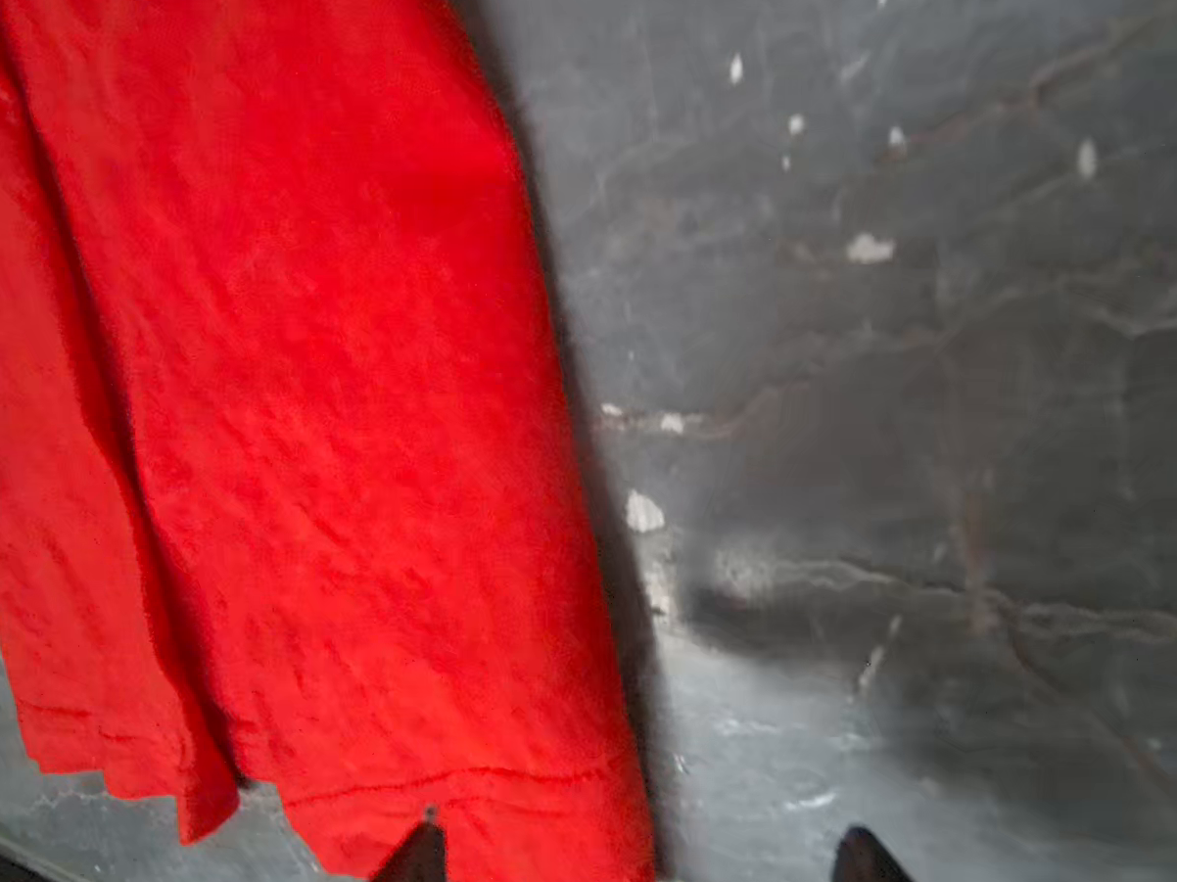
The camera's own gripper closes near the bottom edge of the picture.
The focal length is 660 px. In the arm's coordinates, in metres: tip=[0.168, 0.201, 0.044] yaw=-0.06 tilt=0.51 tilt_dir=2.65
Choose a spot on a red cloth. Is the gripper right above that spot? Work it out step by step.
Red cloth: at (177, 170)
Where the gripper would land: (721, 719)
Offset right in the picture ≈ -0.121 m
Offset up in the picture ≈ 0.097 m
Picture right, in the arm's axes = (cos(yaw), sin(yaw)) = (cos(-0.06), sin(-0.06)) = (0.998, -0.060)
Picture up, in the arm's axes = (-sin(yaw), cos(yaw)) = (0.060, 0.998)
Move = offset right × picture right + offset up × picture up = -0.121 × (0.998, -0.060) + 0.097 × (0.060, 0.998) = (-0.115, 0.104) m
New position = tip + move = (0.168, 0.201) + (-0.115, 0.104) = (0.053, 0.305) m
Distance to move = √((-0.115)² + 0.104²) = 0.155 m
Lined up (within 0.02 m)? 0.155 ≥ 0.02, so no
